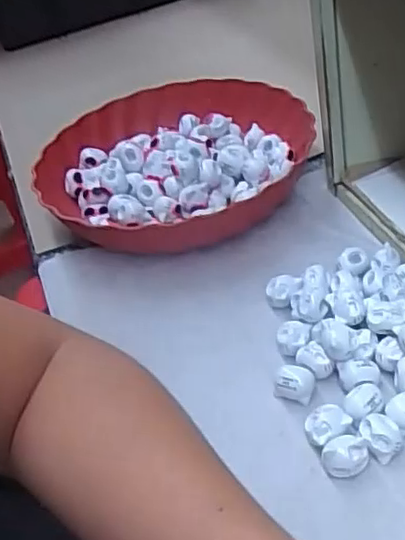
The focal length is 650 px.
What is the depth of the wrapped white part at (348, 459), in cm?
36.3
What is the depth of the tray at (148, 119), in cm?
57.8
